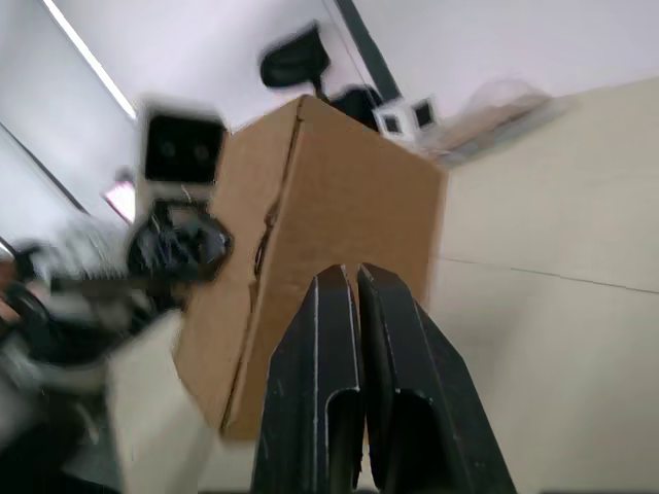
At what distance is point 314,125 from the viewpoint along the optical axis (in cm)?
12.0

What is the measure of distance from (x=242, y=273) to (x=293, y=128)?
48 mm

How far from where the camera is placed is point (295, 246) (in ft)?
0.397

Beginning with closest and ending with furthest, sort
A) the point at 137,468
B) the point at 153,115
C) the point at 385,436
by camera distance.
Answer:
the point at 385,436
the point at 153,115
the point at 137,468

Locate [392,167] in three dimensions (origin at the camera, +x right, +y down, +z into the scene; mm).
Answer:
(22, -28, 139)

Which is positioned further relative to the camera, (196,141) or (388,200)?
(196,141)

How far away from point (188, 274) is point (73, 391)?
23.0 cm

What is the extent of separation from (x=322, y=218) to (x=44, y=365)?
28.3 cm

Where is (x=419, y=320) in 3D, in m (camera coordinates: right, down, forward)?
(0.016, 0.013, 0.071)

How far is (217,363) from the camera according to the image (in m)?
0.131

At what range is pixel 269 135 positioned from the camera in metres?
0.132

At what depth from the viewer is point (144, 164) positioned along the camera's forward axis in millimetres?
212

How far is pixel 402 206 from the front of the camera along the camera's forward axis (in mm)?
142

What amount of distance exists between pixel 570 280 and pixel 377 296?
1.010 ft

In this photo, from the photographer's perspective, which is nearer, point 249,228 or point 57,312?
point 249,228

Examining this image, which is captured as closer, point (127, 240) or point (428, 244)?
point (428, 244)

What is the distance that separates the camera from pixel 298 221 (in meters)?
0.121

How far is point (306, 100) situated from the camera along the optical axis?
118 millimetres

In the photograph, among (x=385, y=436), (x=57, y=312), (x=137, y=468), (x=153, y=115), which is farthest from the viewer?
(x=137, y=468)

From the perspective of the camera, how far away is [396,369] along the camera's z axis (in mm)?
62

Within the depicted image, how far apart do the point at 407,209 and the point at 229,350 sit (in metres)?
0.076

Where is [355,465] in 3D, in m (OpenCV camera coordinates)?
(0.004, 0.034, 0.064)

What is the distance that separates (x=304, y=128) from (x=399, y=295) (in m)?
0.064
